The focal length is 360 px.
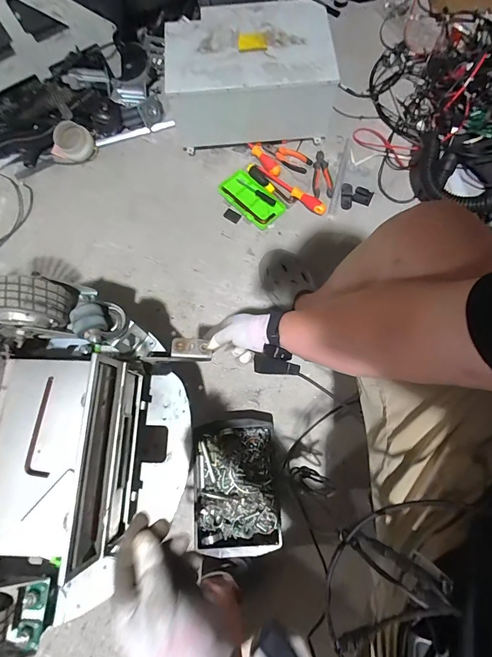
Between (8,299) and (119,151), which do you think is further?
(119,151)

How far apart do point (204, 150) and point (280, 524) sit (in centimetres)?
100.1

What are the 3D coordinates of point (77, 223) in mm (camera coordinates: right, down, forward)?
(-483, -304, 1036)

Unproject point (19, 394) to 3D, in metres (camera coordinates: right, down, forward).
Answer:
(-0.344, 0.099, 0.557)

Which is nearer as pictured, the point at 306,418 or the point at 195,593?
the point at 195,593

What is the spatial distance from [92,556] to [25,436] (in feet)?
0.633

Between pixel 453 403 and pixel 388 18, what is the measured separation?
4.465 feet

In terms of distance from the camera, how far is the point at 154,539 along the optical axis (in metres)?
0.332

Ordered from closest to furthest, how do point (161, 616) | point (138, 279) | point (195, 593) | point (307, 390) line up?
1. point (161, 616)
2. point (195, 593)
3. point (307, 390)
4. point (138, 279)

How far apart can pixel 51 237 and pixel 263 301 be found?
63.4 centimetres

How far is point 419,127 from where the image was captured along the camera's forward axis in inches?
41.09

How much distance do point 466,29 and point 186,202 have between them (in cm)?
106.2

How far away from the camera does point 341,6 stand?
1.169 m

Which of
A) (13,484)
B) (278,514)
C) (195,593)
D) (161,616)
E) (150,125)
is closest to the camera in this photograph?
(161,616)

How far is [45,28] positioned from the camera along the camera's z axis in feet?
3.145

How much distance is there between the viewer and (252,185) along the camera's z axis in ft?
3.331

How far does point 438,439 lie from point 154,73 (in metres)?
1.262

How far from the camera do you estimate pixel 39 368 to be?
567 mm

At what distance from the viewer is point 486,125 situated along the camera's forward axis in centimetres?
95.0

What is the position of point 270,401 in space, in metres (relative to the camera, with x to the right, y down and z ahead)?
(0.058, 0.171, 0.862)

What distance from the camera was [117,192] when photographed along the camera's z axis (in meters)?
1.060

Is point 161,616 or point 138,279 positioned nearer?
point 161,616

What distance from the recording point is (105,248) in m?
1.000
